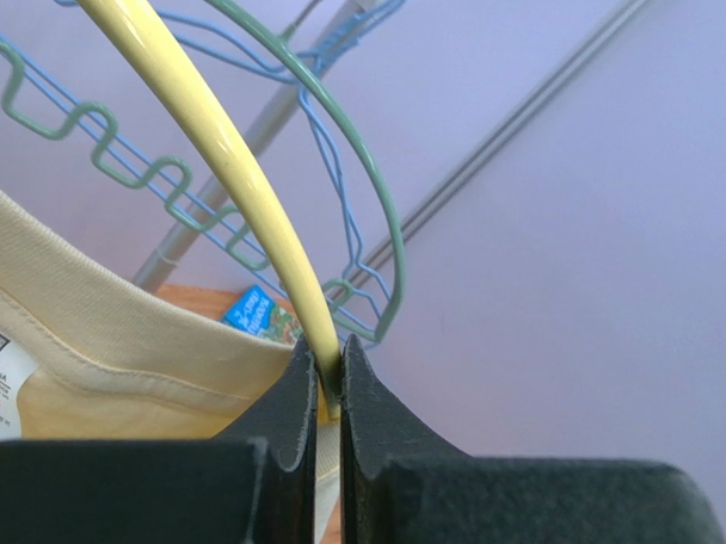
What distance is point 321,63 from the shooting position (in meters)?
0.36

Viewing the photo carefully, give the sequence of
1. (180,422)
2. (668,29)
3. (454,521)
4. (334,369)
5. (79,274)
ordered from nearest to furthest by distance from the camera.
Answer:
(454,521), (334,369), (79,274), (180,422), (668,29)

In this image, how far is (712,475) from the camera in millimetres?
745

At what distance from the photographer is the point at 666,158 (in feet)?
2.61

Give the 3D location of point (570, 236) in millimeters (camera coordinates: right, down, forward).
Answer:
(337, -57, 859)

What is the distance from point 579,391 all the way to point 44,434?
830 millimetres

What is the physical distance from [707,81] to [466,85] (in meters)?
0.34

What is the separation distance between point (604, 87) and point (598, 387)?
476 millimetres

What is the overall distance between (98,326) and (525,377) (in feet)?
2.74

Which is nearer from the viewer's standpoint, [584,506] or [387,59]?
[584,506]

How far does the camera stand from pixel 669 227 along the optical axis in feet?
2.59

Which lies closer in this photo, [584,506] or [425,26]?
[584,506]

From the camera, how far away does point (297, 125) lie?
722mm

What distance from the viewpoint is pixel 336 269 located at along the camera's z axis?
102.9cm

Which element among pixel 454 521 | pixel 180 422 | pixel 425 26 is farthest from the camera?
pixel 425 26

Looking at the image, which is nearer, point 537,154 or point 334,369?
point 334,369

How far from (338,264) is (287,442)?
3.117ft

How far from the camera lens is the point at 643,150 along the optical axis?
811mm

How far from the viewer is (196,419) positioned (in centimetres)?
16.3

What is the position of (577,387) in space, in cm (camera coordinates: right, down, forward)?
(34.3, 18.6, 84.2)

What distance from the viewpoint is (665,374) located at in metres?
0.78

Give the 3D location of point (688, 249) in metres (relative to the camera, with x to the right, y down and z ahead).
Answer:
(0.476, -0.032, 0.776)

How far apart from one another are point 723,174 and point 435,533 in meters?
0.90
